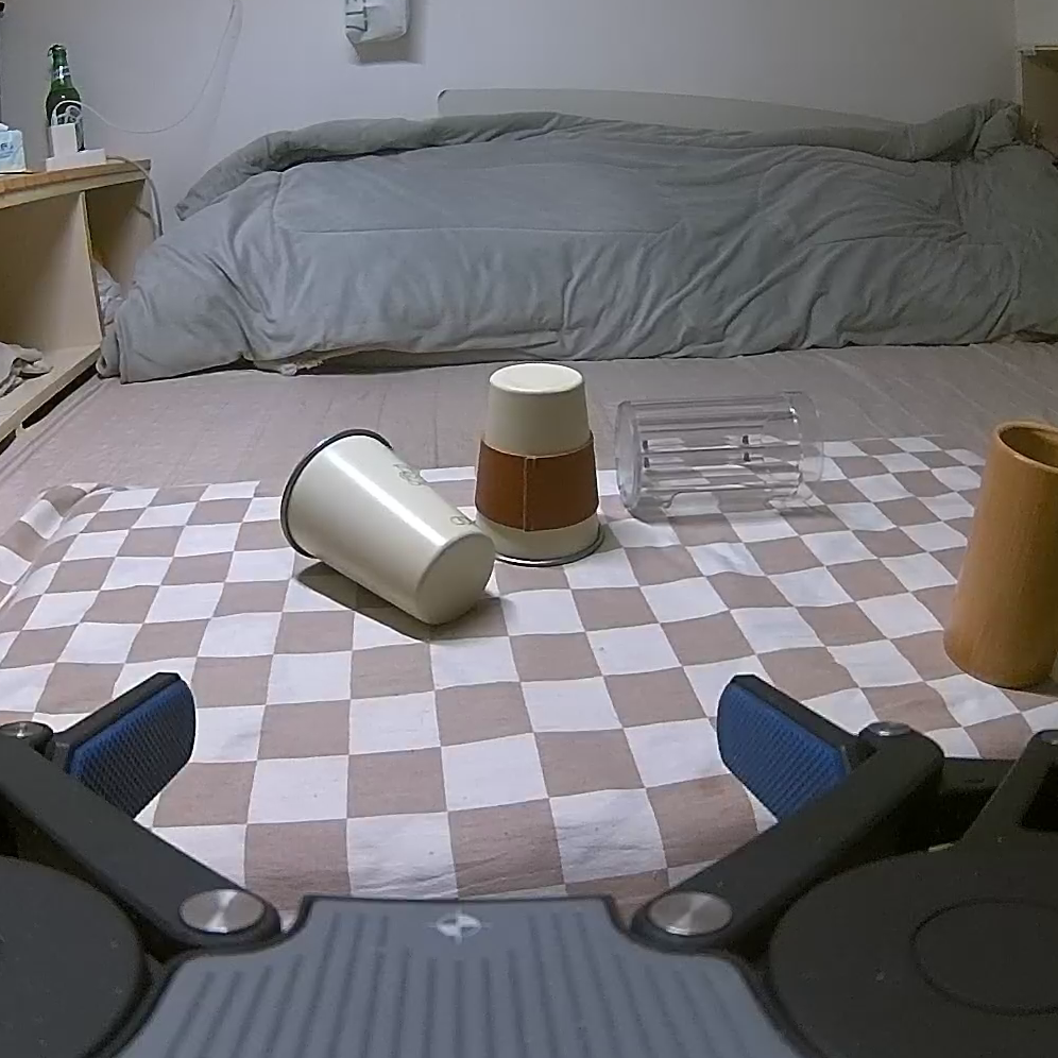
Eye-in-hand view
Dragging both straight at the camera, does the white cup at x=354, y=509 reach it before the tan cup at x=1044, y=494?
no

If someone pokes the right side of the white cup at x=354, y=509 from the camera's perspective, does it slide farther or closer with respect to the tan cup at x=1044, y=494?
farther

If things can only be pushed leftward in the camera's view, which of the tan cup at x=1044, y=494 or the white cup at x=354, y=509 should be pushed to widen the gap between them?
the white cup

